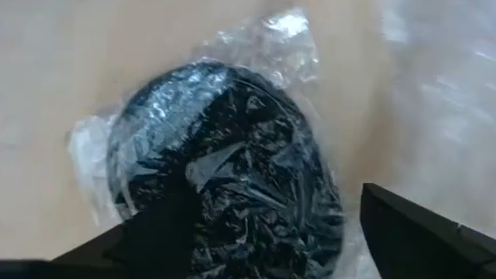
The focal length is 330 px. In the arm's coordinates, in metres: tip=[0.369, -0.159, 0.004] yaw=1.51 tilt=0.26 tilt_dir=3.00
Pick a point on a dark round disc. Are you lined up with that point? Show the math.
Dark round disc: pixel (224, 185)
Spot straight below the gripper: (277, 195)
Offset right in the image ≈ -0.018 m
Offset up in the image ≈ 0.004 m
Image right, in the arm's axes = (cos(yaw), sin(yaw)) = (cos(1.51), sin(1.51)) = (0.061, 0.998)
Image up, in the arm's axes = (-sin(yaw), cos(yaw)) = (-0.998, 0.061)
Move = offset right · image right + offset up · image up = -0.018 · (0.061, 0.998) + 0.004 · (-0.998, 0.061) = (-0.005, -0.018) m
Target = tip + move = (0.369, -0.159) + (-0.005, -0.018) = (0.364, -0.177) m
Length of the move = √((-0.005)² + (-0.018)²) = 0.019 m
Lined up (within 0.02 m)? 0.019 < 0.02, so yes
